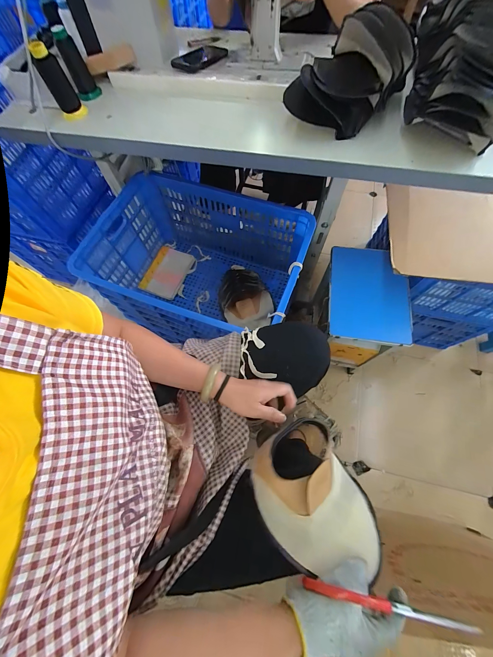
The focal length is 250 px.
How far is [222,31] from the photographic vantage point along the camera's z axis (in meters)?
0.736

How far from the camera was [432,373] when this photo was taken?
1.081 meters

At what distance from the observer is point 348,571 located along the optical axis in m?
0.315

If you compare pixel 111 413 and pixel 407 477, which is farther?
pixel 407 477

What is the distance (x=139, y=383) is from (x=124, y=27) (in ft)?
2.890

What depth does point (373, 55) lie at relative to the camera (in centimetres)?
49.5

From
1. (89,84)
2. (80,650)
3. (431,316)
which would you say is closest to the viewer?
(80,650)

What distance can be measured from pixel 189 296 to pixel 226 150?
51.0 centimetres

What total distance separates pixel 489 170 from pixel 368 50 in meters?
0.344

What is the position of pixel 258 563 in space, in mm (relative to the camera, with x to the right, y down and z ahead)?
(19, 373, 392)

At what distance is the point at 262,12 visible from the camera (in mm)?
582

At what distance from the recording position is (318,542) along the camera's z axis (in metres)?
0.346

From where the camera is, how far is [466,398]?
1.041 meters

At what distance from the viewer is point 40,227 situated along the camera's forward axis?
0.878 metres

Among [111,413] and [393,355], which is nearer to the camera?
[111,413]

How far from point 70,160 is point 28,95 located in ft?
0.897

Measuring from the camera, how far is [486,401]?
1033mm

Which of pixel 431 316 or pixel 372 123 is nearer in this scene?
pixel 372 123

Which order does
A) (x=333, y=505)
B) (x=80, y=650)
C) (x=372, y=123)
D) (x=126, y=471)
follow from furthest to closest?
(x=372, y=123) → (x=333, y=505) → (x=126, y=471) → (x=80, y=650)

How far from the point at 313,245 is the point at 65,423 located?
36.43 inches

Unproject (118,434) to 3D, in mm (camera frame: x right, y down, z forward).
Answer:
(-118, 98, 227)

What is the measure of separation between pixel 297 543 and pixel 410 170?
704mm

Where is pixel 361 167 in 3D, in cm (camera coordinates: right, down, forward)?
(24.5, -34.1, 52.3)
